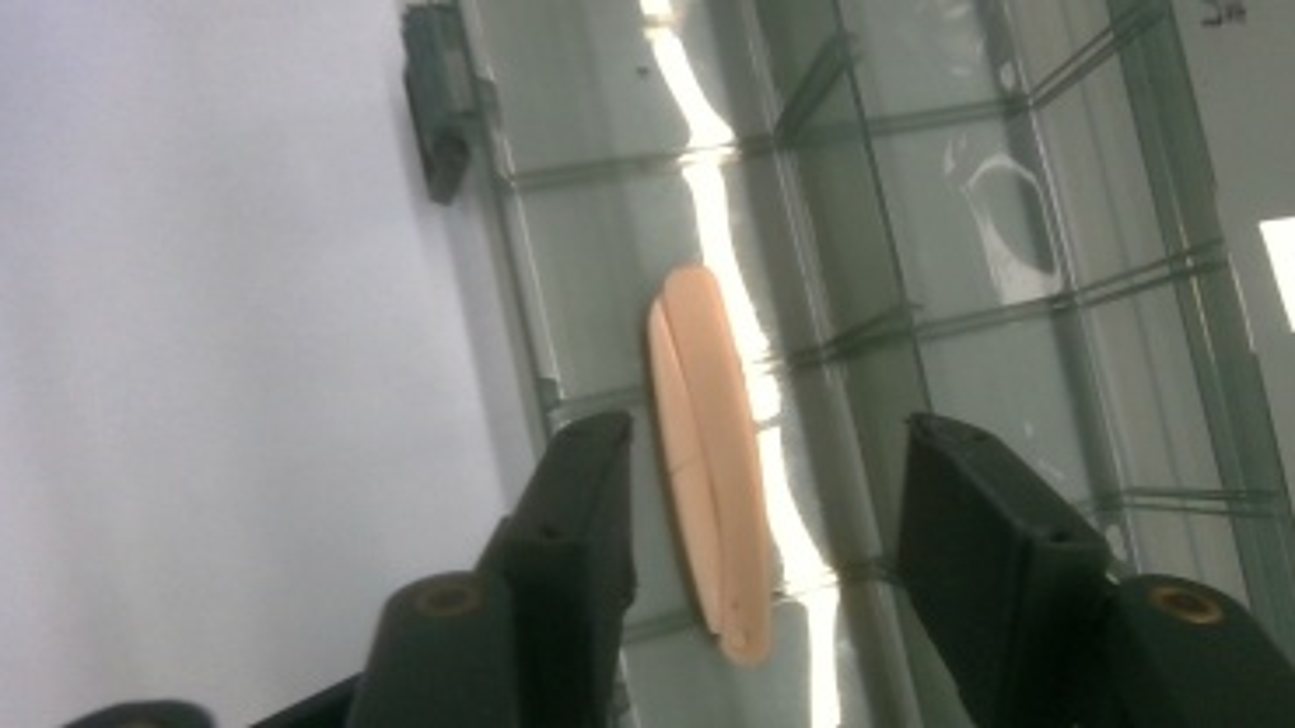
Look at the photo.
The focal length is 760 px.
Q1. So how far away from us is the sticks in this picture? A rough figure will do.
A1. Approximately 15 cm.

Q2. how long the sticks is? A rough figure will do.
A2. It's 8 cm long.

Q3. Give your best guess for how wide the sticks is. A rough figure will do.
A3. Roughly 2 cm.

